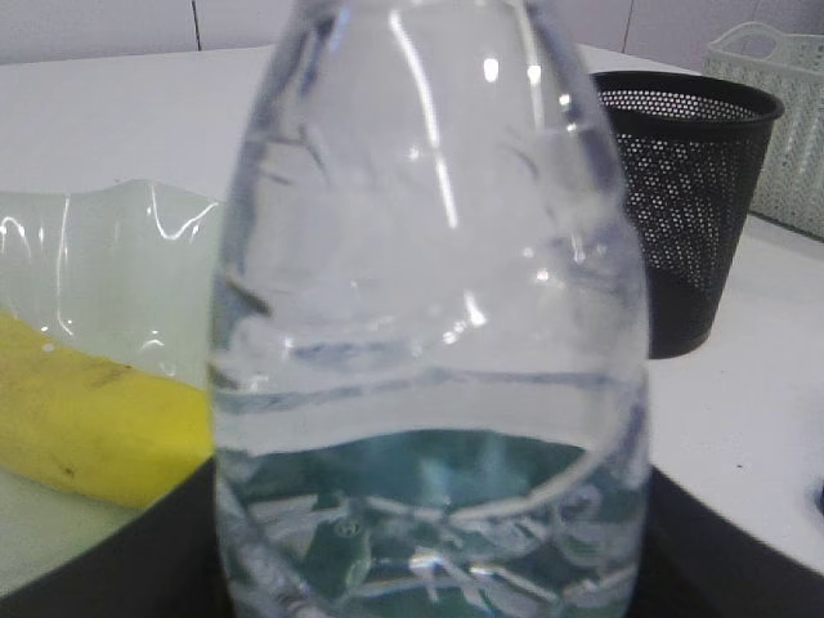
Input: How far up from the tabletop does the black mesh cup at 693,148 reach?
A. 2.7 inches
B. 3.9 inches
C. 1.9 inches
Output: B. 3.9 inches
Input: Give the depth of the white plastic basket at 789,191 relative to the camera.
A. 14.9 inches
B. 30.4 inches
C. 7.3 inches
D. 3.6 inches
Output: A. 14.9 inches
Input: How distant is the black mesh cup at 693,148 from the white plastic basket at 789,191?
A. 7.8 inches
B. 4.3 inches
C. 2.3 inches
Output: A. 7.8 inches
